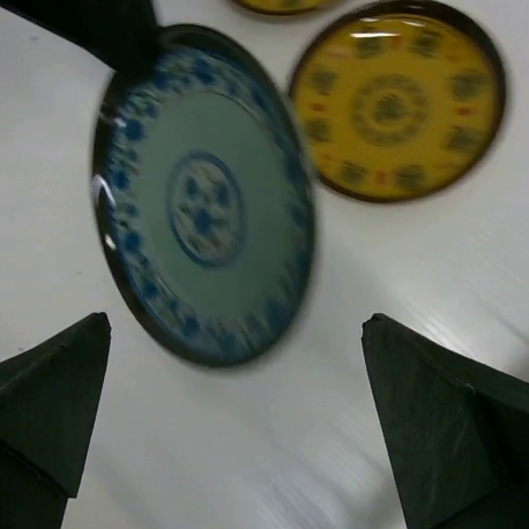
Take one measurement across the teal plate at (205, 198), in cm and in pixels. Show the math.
Actual size ≈ 13.6 cm
Edges: (183, 27), (224, 365)
Size in pixels = √((224 - 183)² + (365 - 27)²) = 340 px
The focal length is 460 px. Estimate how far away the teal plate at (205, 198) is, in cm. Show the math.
Distance from the camera = focal length · actual size / size in pixels = 460 · 13.6 / 340 = 18.4 cm
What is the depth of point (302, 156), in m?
0.146
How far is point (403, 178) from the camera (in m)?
0.318
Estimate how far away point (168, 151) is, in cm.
21.0
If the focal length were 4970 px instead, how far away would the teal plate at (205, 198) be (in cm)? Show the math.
Distance from the camera = focal length · actual size / size in pixels = 4970 · 13.6 / 340 = 198.8 cm
